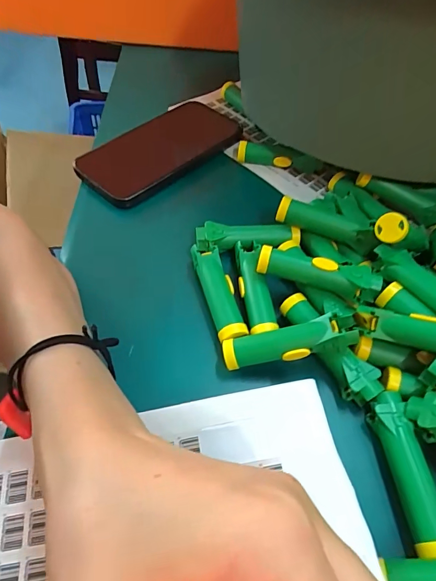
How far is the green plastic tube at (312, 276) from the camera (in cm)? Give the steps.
Endpoints: (257, 262), (381, 289)
True span ≈ 8.6 cm
Span in the image = √((381 - 257)² + (289 - 262)²) = 127 px
Focal length ≈ 380 px
Depth = focal length · true span / span in the image = 380 · 8.6 / 127 = 25.7 cm
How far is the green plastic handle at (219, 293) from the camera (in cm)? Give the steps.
Endpoints: (195, 244), (227, 339)
True span ≈ 7.0 cm
Span in the image = √((227 - 195)² + (339 - 244)²) = 100 px
Depth = focal length · true span / span in the image = 380 · 7.0 / 100 = 26.6 cm
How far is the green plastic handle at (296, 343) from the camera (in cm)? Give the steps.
Endpoints: (225, 364), (358, 332)
True span ≈ 8.4 cm
Span in the image = √((358 - 225)² + (364 - 332)²) = 137 px
Depth = focal length · true span / span in the image = 380 · 8.4 / 137 = 23.3 cm
